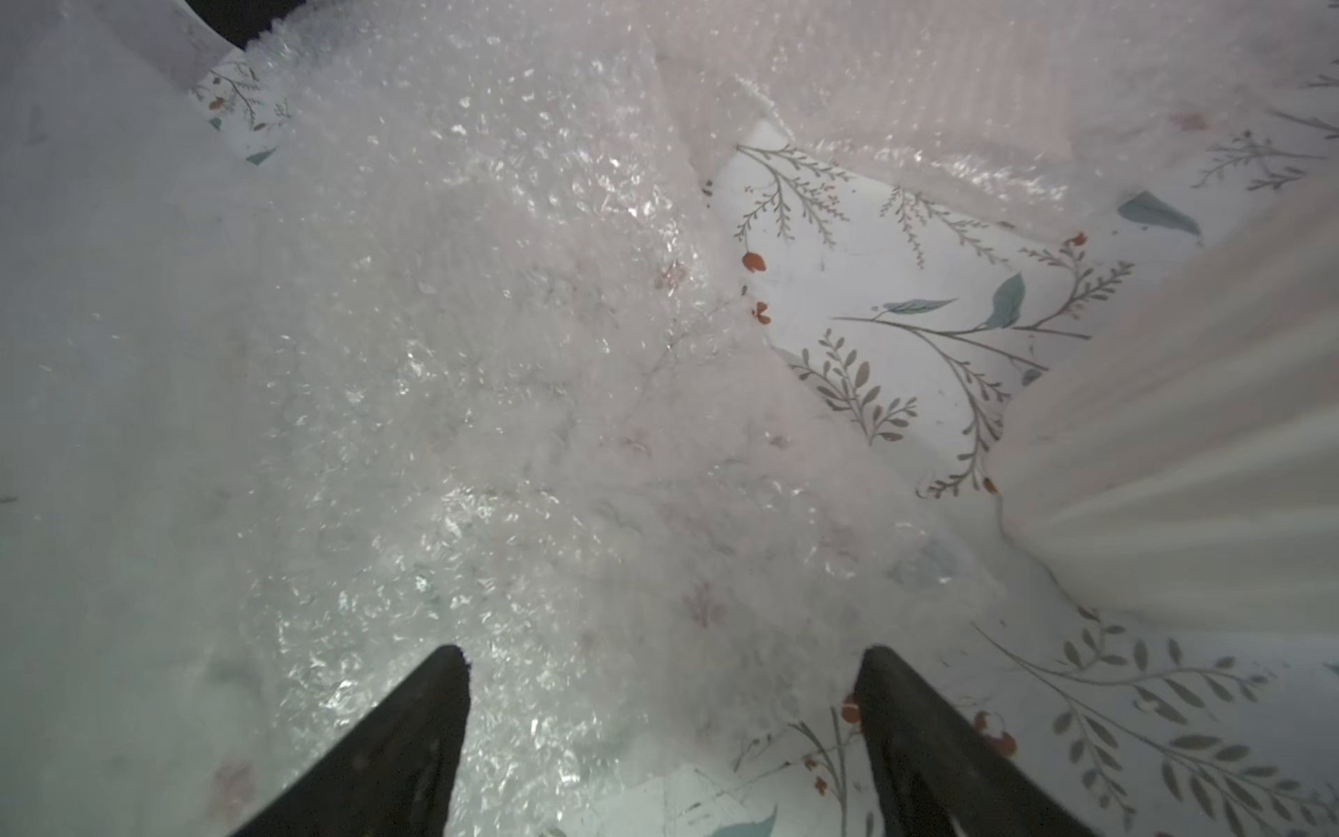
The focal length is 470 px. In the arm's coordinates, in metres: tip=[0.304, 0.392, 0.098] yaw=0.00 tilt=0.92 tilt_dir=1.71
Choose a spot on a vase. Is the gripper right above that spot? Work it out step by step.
Vase: at (1197, 435)
Spot straight below the gripper: (704, 666)
Gap right in the picture ≈ 0.115 m
Gap up in the picture ≈ 0.045 m
Picture right, in the arm's axes = (cos(yaw), sin(yaw)) = (cos(0.00), sin(0.00)) = (1.000, 0.000)
Picture up, in the arm's axes = (-sin(yaw), cos(yaw)) = (0.000, 1.000)
Move = gap right · picture right + gap up · picture up = 0.115 · (1.000, 0.000) + 0.045 · (0.000, 1.000) = (0.115, 0.045) m
Goal = tip + move = (0.304, 0.392) + (0.115, 0.045) = (0.419, 0.437) m
Length of the move = √(0.115² + 0.045²) = 0.123 m
Lined up (within 0.02 m)? 0.123 ≥ 0.02, so no
